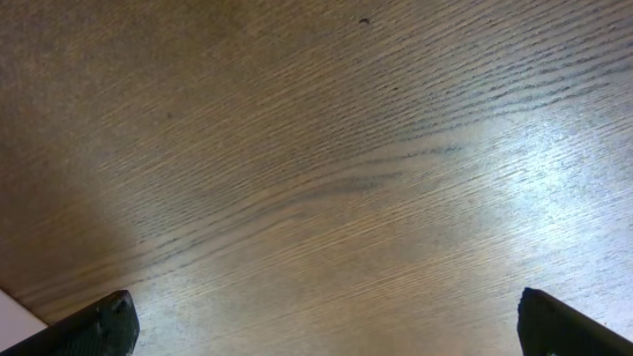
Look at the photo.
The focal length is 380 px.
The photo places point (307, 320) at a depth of 27 cm.
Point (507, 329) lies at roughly 28 cm from the camera.
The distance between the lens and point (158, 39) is 18 cm.
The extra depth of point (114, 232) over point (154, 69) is 5 cm.
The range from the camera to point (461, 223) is 23 cm.
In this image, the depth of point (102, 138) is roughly 20 cm.
